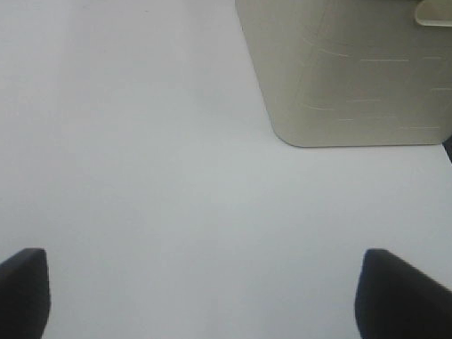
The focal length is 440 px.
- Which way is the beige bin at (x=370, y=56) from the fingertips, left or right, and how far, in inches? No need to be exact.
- 6 inches right
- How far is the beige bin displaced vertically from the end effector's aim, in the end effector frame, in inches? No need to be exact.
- 1 inch up
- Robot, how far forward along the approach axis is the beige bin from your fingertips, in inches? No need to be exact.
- 11 inches
